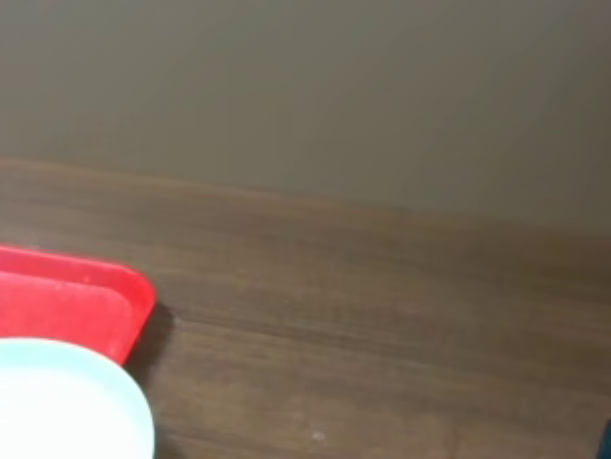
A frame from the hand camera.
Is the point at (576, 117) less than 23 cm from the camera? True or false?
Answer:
false
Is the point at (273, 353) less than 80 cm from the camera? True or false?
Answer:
true
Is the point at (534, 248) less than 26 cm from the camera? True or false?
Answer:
false
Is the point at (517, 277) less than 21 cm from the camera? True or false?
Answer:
false
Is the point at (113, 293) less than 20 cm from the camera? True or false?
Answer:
false
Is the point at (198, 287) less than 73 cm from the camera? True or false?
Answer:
true
